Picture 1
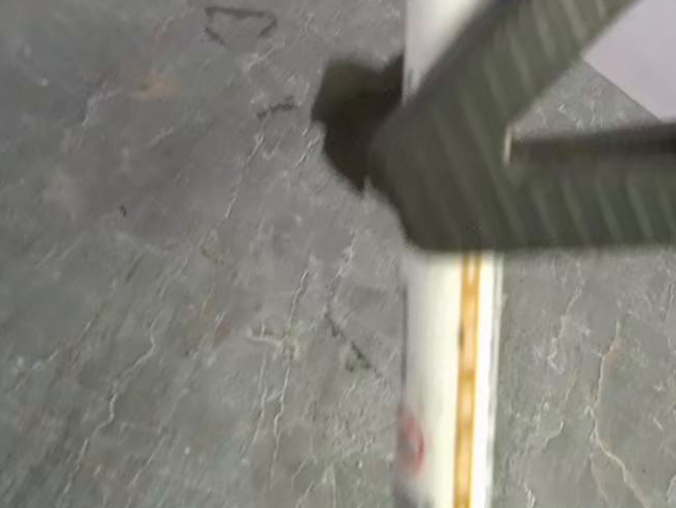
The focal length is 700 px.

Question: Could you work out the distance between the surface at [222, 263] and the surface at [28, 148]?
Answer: 0.091 m

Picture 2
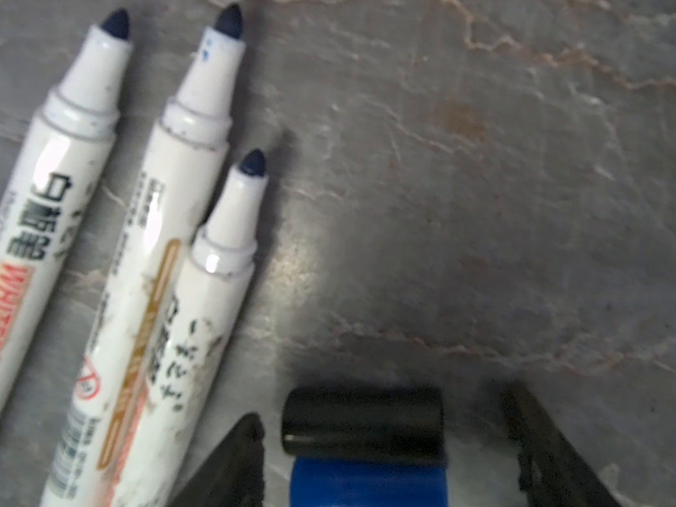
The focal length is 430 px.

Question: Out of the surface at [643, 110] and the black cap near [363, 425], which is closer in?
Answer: the surface at [643, 110]

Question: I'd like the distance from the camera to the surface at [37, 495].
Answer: 0.142 m

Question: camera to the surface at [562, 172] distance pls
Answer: 0.079 m

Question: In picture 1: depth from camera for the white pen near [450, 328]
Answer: 0.090 m

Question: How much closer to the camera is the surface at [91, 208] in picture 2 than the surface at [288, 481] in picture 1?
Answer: 0.163 m

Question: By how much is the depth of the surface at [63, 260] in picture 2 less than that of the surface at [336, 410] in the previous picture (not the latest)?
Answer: 0.186 m

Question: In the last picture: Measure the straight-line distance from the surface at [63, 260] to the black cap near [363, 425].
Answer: 0.075 m

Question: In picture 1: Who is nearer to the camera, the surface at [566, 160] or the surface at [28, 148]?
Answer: the surface at [566, 160]

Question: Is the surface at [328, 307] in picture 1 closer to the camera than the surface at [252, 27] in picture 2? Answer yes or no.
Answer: no

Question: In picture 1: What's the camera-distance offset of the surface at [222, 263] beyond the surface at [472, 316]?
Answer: 0.224 m

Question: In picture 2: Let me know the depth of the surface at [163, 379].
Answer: 0.101 m

